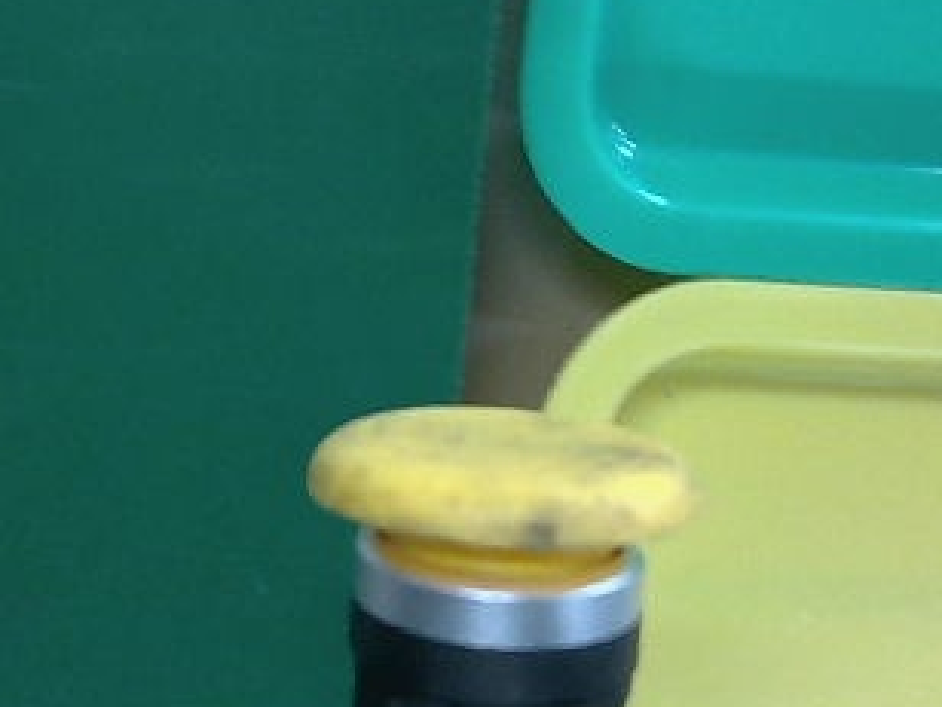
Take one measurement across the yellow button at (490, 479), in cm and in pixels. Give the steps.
Real span ≈ 4.1 cm
Endpoints: (310, 464), (691, 497)
Apparent span = √((691 - 310)² + (497 - 464)²) = 382 px
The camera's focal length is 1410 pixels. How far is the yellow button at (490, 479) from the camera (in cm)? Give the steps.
Depth = focal length · real span / apparent span = 1410 · 4.1 / 382 = 15.1 cm
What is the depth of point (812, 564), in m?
0.333
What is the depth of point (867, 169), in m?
0.313
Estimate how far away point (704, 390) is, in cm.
31.9
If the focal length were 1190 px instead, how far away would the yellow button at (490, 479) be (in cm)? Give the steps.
Depth = focal length · real span / apparent span = 1190 · 4.1 / 382 = 12.8 cm
